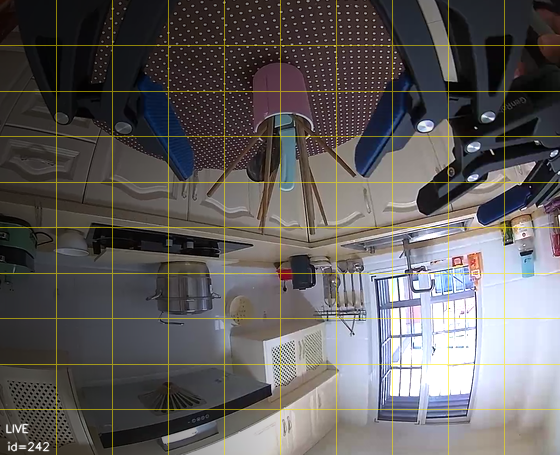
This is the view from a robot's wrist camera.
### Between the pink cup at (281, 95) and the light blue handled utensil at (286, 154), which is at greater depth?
the light blue handled utensil

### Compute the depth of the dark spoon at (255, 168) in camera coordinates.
33.8 centimeters

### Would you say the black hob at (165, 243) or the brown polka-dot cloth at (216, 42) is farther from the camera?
the black hob

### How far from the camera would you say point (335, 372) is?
170.1 centimeters

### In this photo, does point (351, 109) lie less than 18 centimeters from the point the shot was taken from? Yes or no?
no

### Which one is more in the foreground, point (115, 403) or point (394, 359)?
point (115, 403)

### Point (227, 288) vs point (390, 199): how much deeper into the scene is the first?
45.6 centimeters

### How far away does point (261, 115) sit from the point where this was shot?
28.8 centimeters

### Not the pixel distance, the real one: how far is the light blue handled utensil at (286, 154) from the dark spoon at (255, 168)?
4.8 centimeters

